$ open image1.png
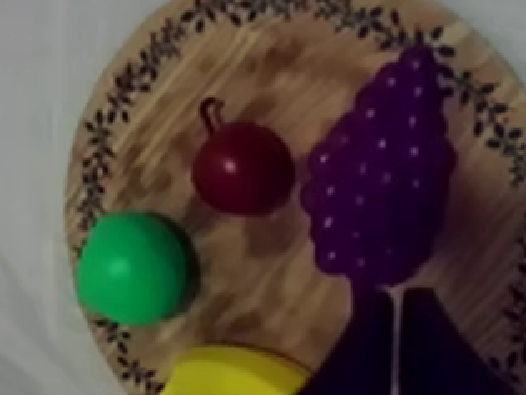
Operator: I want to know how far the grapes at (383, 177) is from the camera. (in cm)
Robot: 29
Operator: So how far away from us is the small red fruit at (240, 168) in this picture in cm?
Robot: 33
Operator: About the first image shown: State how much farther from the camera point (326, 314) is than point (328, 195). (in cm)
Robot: 6
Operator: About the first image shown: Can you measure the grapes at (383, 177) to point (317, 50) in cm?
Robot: 9
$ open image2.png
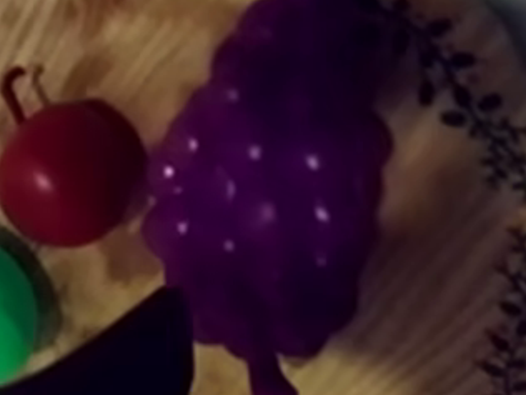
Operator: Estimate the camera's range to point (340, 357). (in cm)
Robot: 24
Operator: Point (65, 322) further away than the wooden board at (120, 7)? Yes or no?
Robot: Yes
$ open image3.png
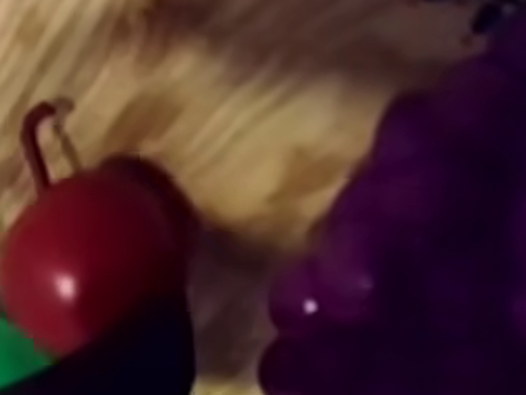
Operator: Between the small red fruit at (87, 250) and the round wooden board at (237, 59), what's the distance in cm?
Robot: 6
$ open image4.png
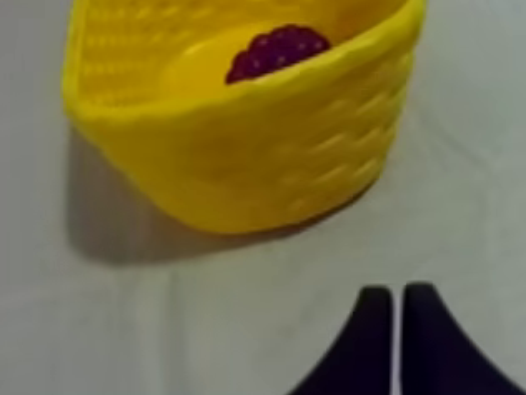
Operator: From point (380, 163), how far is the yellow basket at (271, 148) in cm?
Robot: 9
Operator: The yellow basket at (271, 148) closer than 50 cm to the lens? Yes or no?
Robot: Yes
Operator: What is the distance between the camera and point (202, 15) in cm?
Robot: 49
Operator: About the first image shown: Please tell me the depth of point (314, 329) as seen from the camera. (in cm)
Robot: 37
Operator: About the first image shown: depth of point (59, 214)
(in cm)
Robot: 46
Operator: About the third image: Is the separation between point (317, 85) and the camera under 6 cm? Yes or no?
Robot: No
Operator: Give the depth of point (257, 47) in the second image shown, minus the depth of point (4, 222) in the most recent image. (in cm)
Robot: -26
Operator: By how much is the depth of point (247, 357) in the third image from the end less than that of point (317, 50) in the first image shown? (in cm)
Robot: 15
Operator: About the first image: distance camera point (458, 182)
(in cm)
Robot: 32
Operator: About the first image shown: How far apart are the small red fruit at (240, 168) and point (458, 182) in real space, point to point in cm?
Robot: 11
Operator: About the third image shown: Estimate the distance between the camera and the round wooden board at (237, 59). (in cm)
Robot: 15
